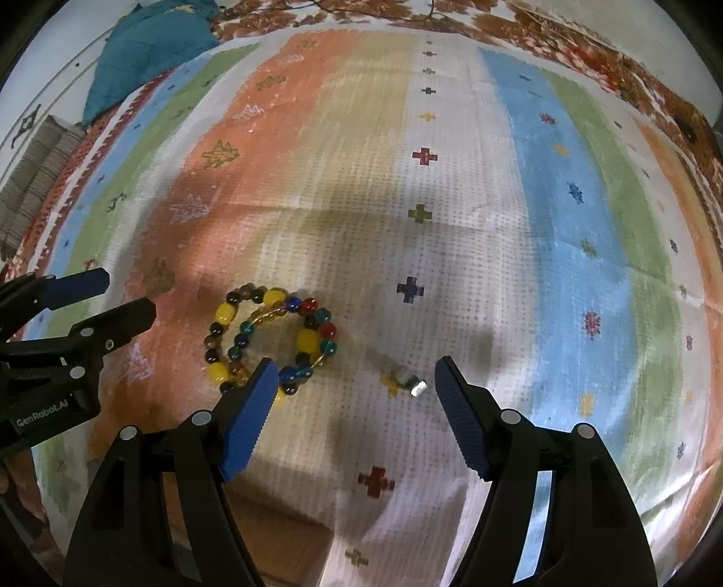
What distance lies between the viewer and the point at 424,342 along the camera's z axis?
0.154 m

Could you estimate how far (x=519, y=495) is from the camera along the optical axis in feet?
0.143

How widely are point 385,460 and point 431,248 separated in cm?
13.1

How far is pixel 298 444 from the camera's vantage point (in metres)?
0.139

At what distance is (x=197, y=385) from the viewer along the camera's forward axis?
0.496ft

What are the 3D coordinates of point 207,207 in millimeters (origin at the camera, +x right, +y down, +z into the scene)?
(-128, -73, 198)

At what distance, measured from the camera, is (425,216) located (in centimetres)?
18.0

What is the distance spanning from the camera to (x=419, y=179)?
0.192 meters

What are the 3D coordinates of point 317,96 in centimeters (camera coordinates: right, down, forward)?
(-4.6, -21.1, 23.8)

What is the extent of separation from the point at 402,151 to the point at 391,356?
0.522 feet

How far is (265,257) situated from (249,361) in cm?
7.0

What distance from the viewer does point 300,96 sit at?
0.792ft

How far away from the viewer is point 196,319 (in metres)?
0.167

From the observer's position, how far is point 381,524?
11.6cm

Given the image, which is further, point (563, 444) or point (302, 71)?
point (302, 71)

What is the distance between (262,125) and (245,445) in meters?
0.275

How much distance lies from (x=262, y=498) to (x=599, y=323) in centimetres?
25.6

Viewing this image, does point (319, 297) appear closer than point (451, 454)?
No

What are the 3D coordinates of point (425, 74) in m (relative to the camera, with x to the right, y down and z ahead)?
(0.076, -0.261, 0.245)

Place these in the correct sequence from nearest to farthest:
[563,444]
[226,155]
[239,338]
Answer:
[563,444] → [239,338] → [226,155]

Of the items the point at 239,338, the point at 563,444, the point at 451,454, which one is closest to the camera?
the point at 563,444

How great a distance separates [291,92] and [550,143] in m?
0.285

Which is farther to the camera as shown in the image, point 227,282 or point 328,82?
point 328,82
